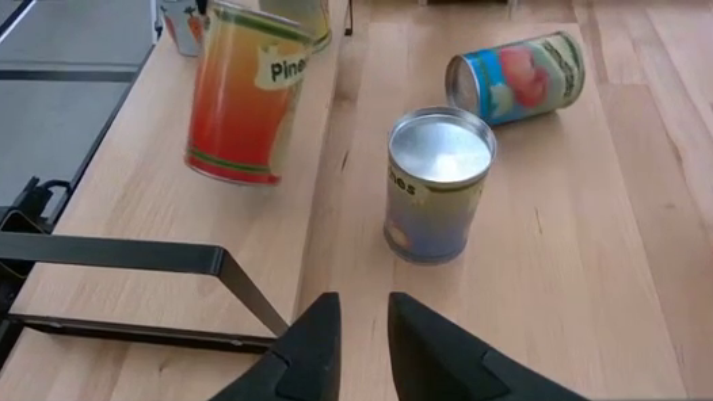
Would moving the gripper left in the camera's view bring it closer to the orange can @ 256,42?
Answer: yes
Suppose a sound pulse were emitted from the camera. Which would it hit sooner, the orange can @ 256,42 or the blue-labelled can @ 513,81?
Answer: the orange can
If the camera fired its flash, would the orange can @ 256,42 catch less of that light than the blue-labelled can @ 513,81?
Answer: no
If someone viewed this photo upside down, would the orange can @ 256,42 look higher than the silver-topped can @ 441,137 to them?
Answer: no
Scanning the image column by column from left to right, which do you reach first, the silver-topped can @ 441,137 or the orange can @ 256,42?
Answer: the orange can
